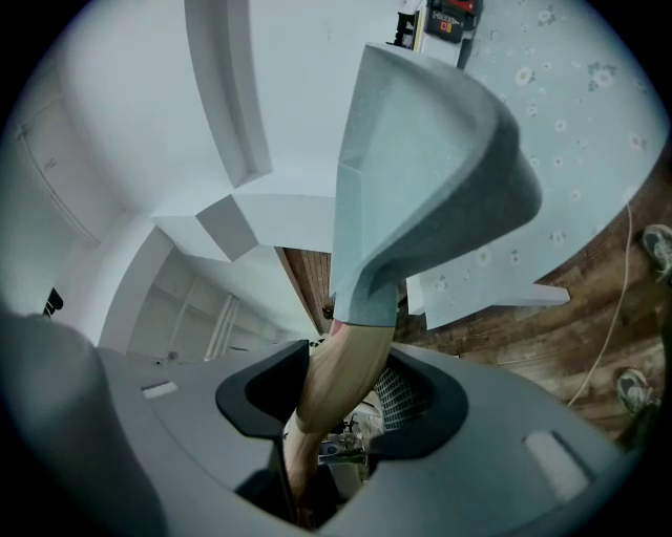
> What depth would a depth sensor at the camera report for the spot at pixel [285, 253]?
1.275 m
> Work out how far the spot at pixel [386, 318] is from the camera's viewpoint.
0.079 m
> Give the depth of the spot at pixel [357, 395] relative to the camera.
0.074 m
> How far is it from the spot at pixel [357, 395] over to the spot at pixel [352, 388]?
0.007 m
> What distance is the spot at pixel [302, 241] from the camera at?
0.858 m
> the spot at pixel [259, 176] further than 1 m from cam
No
